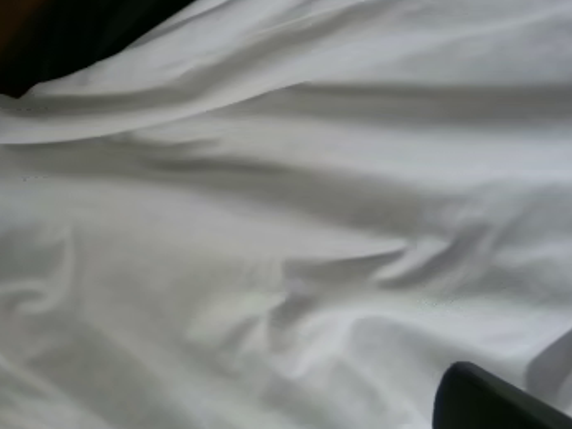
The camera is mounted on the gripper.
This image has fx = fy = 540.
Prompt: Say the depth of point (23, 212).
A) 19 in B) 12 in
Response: B

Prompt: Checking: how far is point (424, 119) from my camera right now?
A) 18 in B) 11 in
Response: B

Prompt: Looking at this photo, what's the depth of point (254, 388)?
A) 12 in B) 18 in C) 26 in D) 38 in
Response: A

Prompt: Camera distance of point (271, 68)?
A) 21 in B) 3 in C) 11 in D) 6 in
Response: C

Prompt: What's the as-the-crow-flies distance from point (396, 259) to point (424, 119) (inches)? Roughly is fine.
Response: 3 in

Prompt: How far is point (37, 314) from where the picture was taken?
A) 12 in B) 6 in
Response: A

